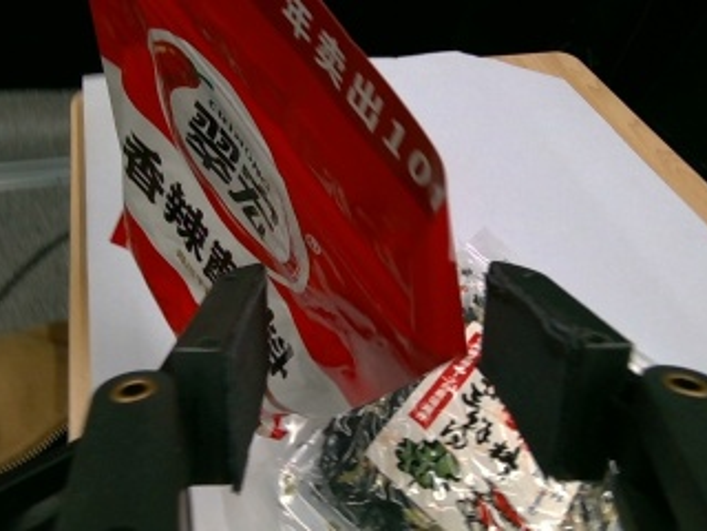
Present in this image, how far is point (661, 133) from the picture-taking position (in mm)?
1493

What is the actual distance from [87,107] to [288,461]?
13.98 inches

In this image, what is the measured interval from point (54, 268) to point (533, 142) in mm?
1045

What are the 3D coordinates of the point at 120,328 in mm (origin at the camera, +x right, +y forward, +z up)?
(-148, 298, -40)

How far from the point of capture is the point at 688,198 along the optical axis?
0.47 metres

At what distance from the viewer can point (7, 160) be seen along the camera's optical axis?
122.5 centimetres

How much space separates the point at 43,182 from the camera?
3.932ft

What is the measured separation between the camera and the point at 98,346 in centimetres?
28.9

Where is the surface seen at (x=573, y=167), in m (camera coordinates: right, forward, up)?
(0.205, 0.457, 0.092)

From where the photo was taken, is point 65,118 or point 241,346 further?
point 65,118

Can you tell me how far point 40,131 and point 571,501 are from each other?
152.0 cm

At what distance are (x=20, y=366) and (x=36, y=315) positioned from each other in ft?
2.56

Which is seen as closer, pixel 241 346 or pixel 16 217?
pixel 241 346

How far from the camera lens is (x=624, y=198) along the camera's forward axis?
440 millimetres

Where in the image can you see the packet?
(288, 189)

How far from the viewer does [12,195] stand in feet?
3.80

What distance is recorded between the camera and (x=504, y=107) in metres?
0.50

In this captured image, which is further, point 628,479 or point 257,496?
point 257,496
